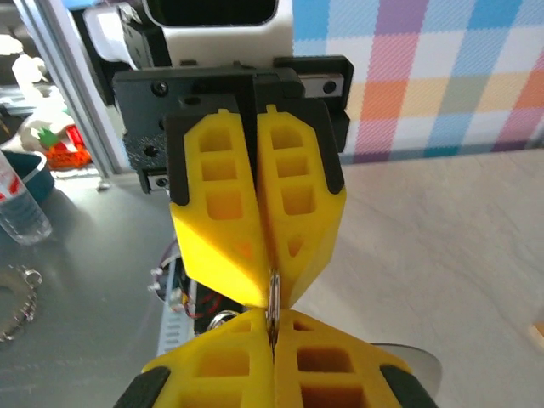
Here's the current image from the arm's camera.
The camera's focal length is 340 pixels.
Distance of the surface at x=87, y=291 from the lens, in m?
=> 0.526 m
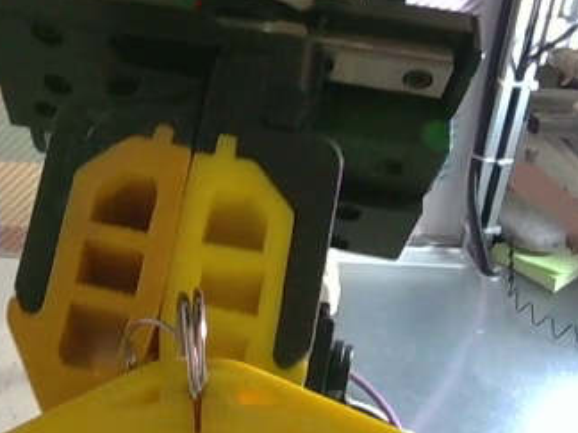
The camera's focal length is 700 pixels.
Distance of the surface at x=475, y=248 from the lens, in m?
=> 0.833 m
